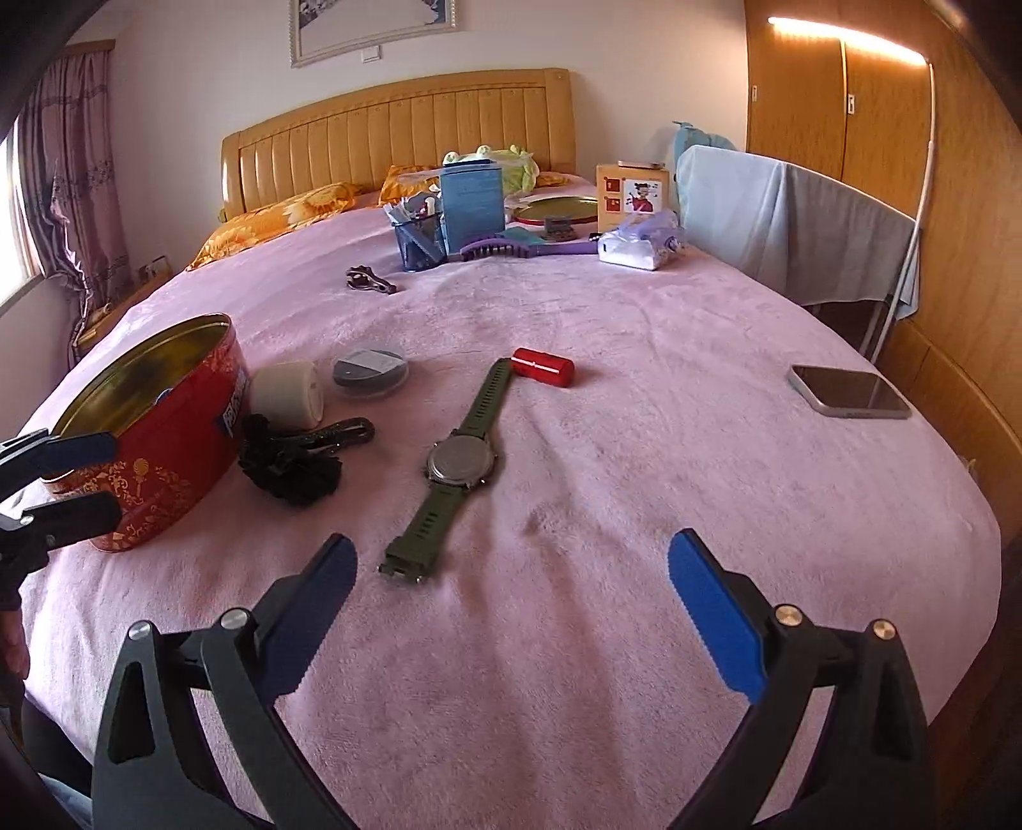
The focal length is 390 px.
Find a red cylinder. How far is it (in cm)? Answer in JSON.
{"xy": [544, 367], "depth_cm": 33.1}
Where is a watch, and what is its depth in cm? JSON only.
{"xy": [459, 462], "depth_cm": 26.1}
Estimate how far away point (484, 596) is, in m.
0.18
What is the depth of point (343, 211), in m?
1.20
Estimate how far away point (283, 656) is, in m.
0.06
